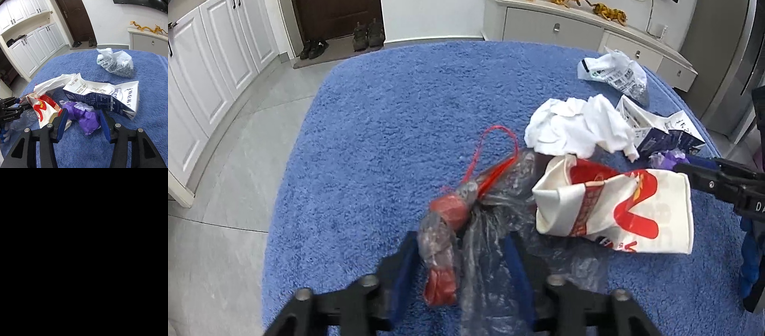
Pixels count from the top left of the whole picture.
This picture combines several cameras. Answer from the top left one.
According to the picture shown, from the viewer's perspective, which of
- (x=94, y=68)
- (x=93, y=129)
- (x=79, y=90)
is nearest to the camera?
(x=93, y=129)

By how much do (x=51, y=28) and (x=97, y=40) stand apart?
50.94 inches

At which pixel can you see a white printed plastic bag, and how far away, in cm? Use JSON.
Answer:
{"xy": [117, 63], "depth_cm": 16.0}

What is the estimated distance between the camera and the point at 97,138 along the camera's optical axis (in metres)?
0.101

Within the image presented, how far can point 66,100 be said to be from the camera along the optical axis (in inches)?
6.81

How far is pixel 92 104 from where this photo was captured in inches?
5.03

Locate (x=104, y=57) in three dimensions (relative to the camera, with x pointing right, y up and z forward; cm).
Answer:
(4.8, 6.5, 18.0)

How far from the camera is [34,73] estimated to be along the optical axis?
1.530 meters

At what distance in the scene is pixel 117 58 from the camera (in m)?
0.161

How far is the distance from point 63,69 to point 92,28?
6.343 ft

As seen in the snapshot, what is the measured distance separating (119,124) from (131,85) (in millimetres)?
60

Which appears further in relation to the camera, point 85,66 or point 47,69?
point 47,69

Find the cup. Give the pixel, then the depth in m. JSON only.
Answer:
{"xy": [43, 108], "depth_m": 0.137}

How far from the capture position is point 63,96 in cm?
18.5

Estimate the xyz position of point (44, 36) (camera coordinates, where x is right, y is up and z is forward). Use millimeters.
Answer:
(-936, 1160, 1505)

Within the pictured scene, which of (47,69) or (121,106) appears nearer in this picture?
(121,106)

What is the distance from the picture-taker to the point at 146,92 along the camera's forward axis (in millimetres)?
120

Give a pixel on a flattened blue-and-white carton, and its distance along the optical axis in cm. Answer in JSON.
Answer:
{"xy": [104, 95], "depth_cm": 11.2}

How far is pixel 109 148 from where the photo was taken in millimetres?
83

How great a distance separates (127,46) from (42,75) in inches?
51.97

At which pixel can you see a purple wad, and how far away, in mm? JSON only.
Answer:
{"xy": [86, 116], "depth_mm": 106}
